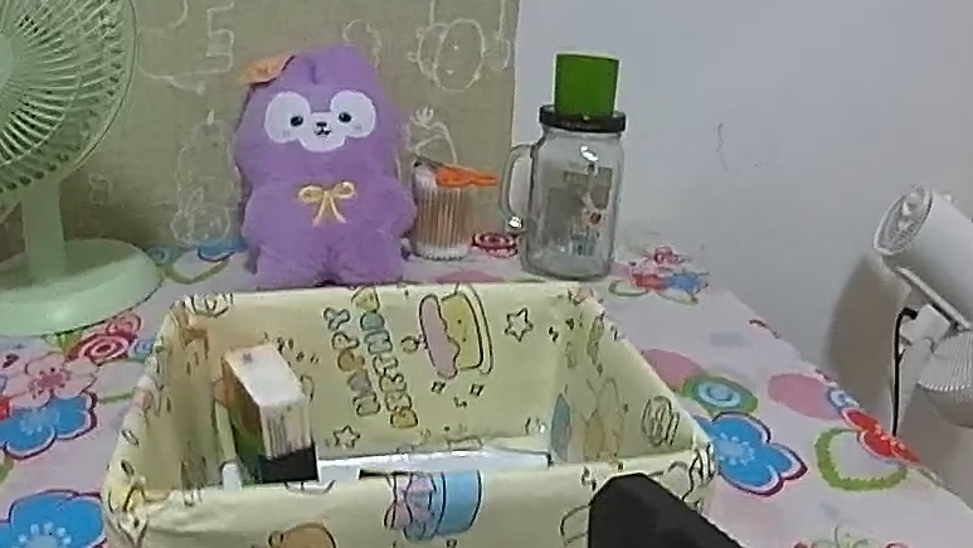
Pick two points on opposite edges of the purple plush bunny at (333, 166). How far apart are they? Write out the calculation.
Physical size ≈ 12.7 cm
Endpoints: (242, 176), (396, 160)
Size in pixels = √((396 - 242)² + (176 - 160)²) = 155 px
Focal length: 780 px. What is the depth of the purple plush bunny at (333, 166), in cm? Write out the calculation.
Distance from the camera = focal length × physical size / size in pixels = 780 × 12.7 / 155 = 63.9 cm
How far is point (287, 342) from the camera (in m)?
0.35
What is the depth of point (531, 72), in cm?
70.1
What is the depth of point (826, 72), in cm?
76.1
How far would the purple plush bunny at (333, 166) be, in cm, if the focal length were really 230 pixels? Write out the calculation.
Distance from the camera = focal length × physical size / size in pixels = 230 × 12.7 / 155 = 18.8 cm
